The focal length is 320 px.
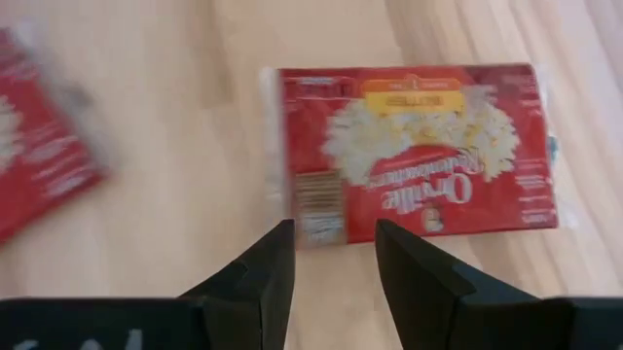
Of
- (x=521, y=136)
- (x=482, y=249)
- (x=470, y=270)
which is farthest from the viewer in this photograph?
(x=482, y=249)

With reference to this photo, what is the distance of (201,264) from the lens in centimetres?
18.6

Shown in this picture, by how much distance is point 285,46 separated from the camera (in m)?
0.206

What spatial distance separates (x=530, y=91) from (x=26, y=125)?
11.44 inches

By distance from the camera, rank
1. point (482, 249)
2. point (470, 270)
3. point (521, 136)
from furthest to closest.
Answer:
1. point (482, 249)
2. point (521, 136)
3. point (470, 270)

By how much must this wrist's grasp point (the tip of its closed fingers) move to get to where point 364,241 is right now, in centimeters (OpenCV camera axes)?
(2.0, 1.7, 6.6)

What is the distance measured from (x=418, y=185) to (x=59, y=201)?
0.196 metres

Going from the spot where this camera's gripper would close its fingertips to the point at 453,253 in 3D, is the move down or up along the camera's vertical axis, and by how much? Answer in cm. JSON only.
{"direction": "down", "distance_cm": 3.2}

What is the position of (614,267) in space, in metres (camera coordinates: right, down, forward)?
(0.222, 0.066, 0.226)

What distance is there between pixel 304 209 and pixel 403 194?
5.6 cm

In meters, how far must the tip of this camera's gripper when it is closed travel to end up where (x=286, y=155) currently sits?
0.074

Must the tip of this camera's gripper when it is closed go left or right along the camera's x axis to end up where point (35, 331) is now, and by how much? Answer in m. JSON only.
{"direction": "left", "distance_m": 0.041}

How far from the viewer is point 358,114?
17.9 cm

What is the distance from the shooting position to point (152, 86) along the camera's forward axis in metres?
0.193

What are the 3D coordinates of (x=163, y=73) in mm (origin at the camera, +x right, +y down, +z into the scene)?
(-91, -65, 194)

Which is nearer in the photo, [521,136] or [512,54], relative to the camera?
[521,136]

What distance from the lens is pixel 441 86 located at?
0.185 meters

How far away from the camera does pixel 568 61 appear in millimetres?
232

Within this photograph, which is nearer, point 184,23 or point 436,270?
point 436,270

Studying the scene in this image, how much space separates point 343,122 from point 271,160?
0.051 metres

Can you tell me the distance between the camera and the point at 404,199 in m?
0.176

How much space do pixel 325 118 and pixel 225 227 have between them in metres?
0.088

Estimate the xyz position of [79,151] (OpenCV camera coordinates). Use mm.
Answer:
(-126, -14, 171)

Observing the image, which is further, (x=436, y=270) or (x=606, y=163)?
(x=606, y=163)

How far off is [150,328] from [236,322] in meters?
0.012

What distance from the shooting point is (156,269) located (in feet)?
0.597

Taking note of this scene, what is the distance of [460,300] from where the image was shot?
57 millimetres
